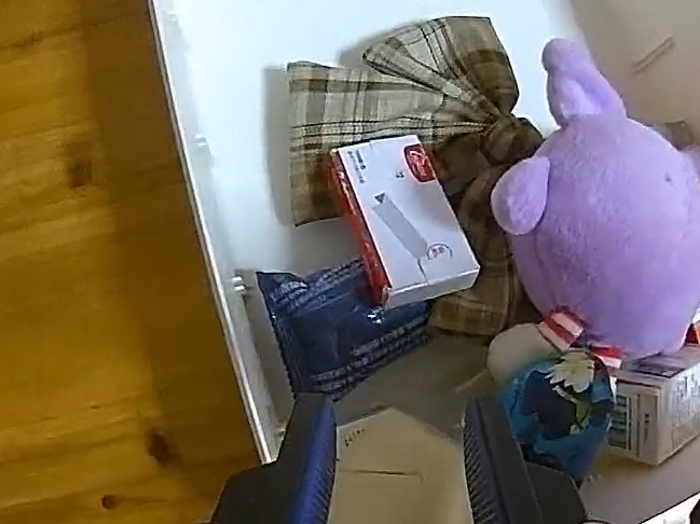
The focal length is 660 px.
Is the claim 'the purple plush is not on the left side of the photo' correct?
yes

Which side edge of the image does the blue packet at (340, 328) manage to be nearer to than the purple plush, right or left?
left

